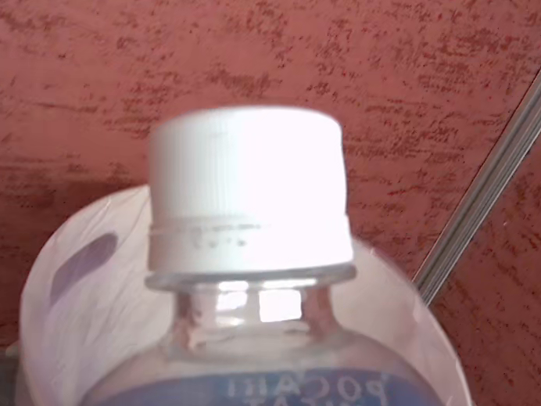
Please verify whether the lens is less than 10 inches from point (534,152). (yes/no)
No.
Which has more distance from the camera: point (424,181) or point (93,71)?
Point (424,181).
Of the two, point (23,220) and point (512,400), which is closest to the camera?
Point (23,220).
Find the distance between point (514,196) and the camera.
Roughly 31.0 inches.
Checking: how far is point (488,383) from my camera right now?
Roughly 32.1 inches.
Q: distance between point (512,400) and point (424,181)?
Roughly 13.5 inches.
